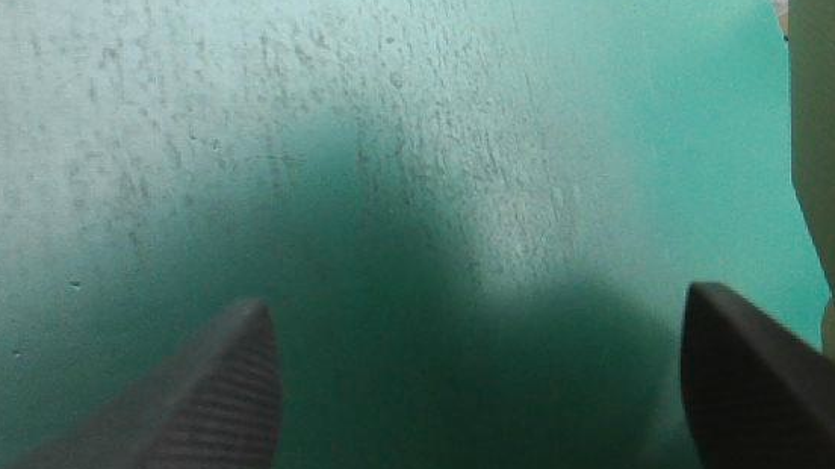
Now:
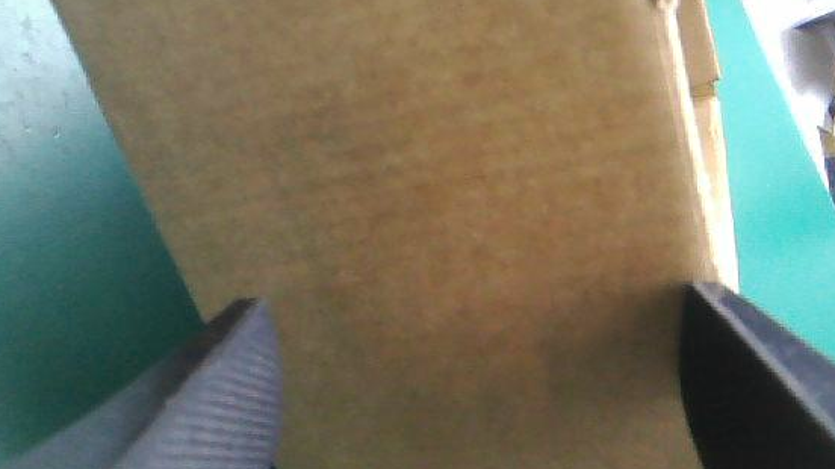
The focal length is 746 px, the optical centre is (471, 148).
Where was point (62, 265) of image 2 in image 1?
[210, 269]
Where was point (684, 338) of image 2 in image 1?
on the gripper
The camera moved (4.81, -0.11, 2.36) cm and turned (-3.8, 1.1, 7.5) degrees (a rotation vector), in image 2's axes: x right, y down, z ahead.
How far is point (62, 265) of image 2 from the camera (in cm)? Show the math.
Match in image 1: (210, 269)
Lens distortion: small
Corrected for the turn = (210, 269) rotated by (3.8, -1.1, -7.5) degrees = (211, 253)
Disparity in x = 211 - 62 = 149 px
Pixels from centre = 211 - 471 = -260 px
Depth = (focal length * move right - pixels from centre * move ahead) / disparity = (746 * 4.81 - (-260) * 2.36) / 149 = (3588.26 - (-613.6)) / 149 = 4201.86 / 149 = 28.2 cm
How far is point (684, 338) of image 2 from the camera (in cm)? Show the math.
Match in image 1: it moves with the camera, so can't triangulate
Depth ≈ 11.6 cm
